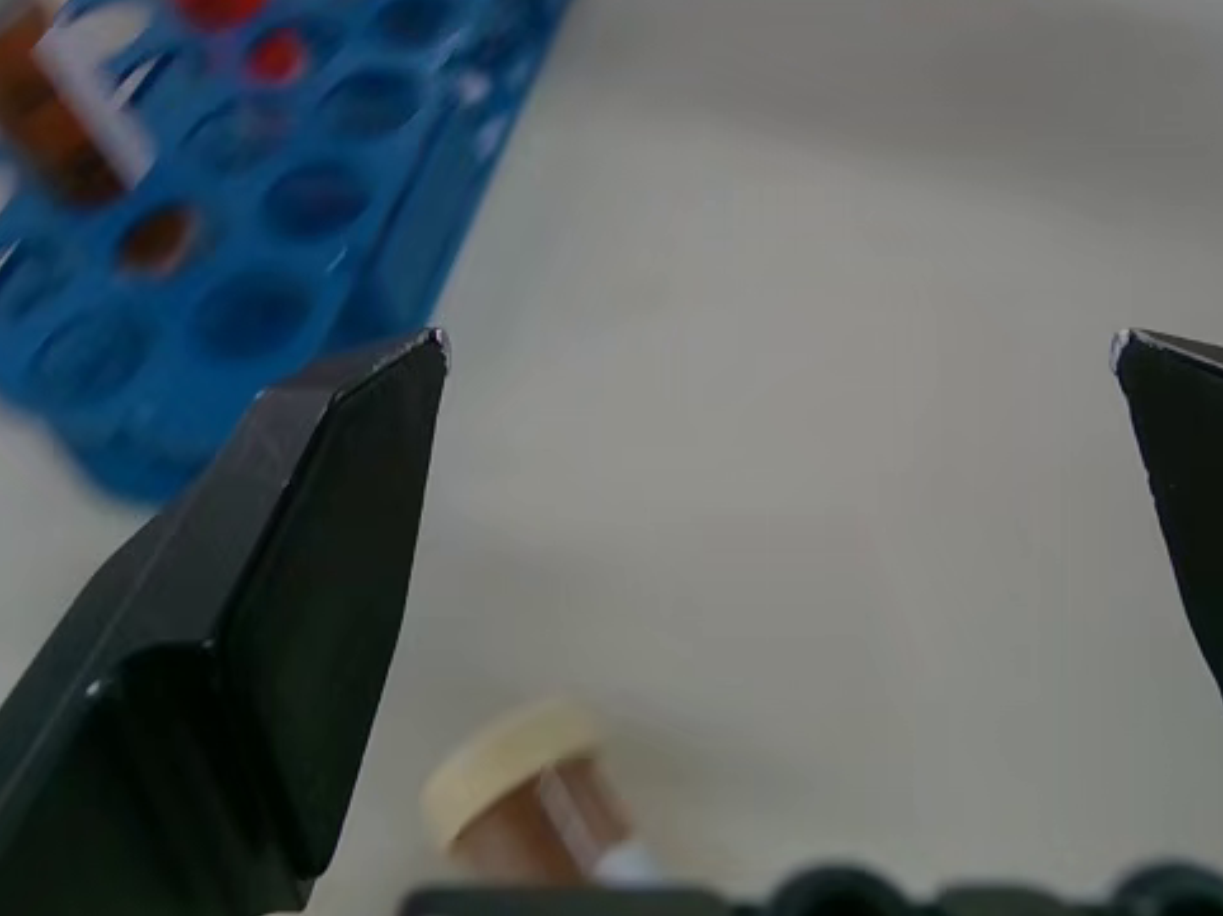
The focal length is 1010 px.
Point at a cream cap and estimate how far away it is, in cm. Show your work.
Location: (518, 744)
Edges: (425, 814), (584, 709)
Size in pixels = sqrt((584 - 425)^2 + (814 - 709)^2) = 191 px
True size: about 3.6 cm
Distance from the camera = focal length * true size / size in pixels = 1010 * 3.6 / 191 = 19.0 cm
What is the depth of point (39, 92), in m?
0.223
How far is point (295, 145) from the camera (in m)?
0.259
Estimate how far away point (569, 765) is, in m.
0.196
